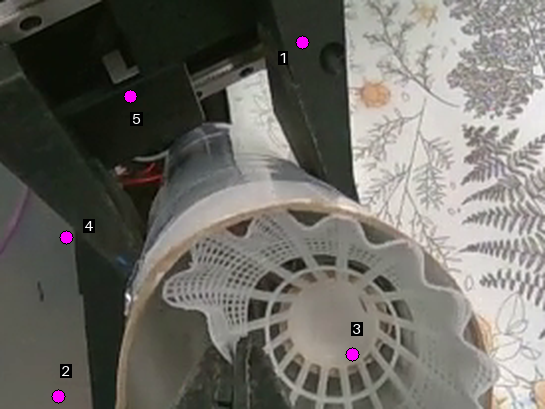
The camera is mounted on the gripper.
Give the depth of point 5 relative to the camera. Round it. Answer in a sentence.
In camera coordinates, point 5 has a depth of 24 cm.
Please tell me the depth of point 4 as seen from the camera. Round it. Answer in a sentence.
In this image, the depth of point 4 is roughly 56 cm.
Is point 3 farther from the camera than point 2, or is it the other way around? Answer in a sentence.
Comparing point 3 with point 2, the object at greater depth is point 2.
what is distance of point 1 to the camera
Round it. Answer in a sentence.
The camera's distance to point 1 comes out to 22 cm.
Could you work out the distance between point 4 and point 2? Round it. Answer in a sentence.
Point 2 lies at a distance from point 4 of about 12 cm.
